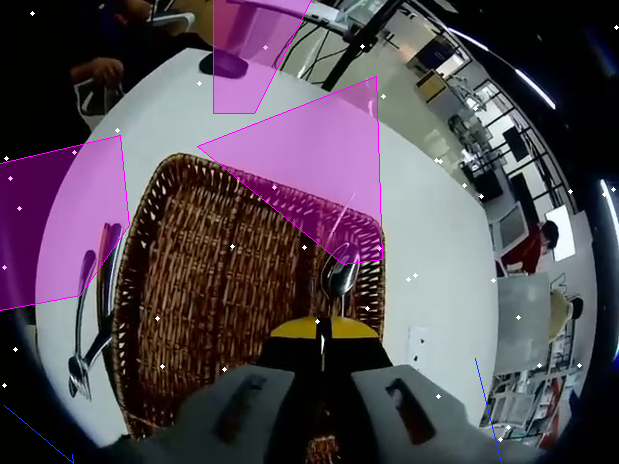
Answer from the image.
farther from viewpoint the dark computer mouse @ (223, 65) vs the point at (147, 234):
the dark computer mouse @ (223, 65)
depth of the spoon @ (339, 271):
22.0 cm
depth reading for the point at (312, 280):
18.8 cm
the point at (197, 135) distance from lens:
22.0 cm
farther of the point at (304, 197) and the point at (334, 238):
the point at (334, 238)
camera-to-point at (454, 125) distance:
409.9 cm
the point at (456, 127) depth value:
411.7 cm
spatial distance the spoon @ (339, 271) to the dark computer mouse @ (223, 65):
40.1 cm
